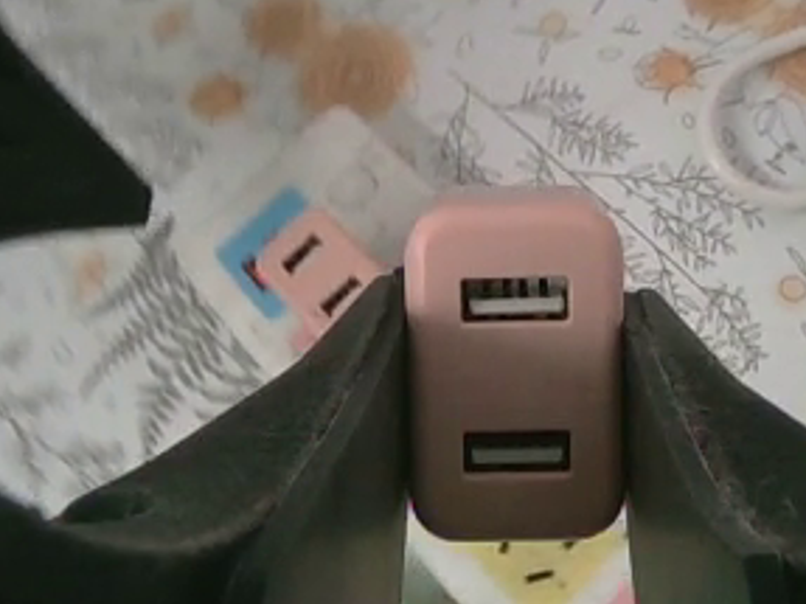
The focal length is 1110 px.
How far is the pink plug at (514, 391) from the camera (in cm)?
13.1
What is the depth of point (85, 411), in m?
0.385
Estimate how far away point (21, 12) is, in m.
0.471
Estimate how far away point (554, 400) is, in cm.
12.9
